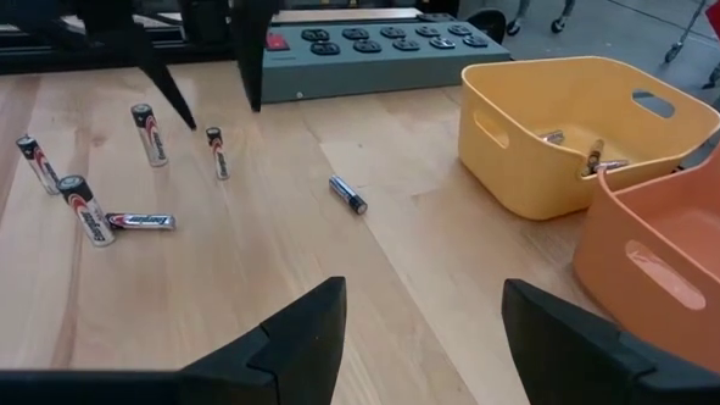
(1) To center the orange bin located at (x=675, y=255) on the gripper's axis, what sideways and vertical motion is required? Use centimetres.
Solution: right: 13.3, then down: 2.9
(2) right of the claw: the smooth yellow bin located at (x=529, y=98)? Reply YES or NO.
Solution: YES
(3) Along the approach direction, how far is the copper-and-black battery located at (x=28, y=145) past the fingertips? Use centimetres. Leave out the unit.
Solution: 16.0
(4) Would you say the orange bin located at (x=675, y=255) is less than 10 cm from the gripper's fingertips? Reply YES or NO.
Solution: NO
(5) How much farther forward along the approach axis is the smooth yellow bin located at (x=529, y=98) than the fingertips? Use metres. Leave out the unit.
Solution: 0.317
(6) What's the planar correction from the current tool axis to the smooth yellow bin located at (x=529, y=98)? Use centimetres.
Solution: right: 12.9, then up: 3.2
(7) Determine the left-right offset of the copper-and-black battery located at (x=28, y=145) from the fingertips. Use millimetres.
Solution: left: 247
